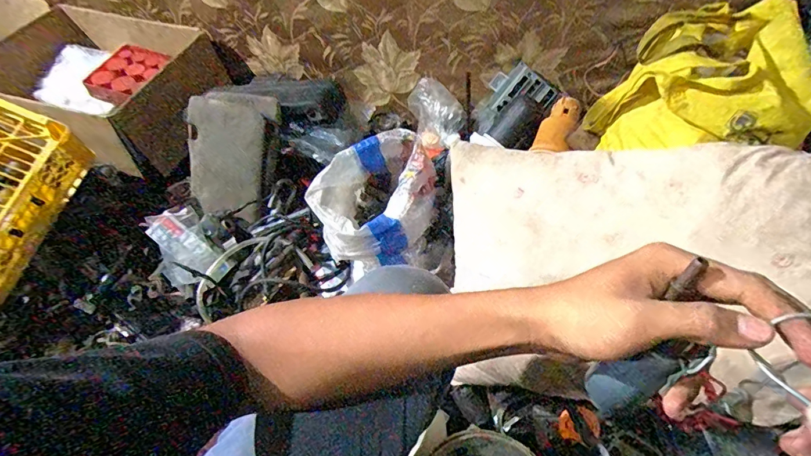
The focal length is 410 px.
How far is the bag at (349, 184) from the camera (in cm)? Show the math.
Edges: (369, 137), (369, 270)
Real size ≈ 24.3 cm
Size in the image = 270 − 137 = 133 px
Distance = focal length × real size ÷ size in the image = 410 × 24.3 ÷ 133 = 74.9 cm
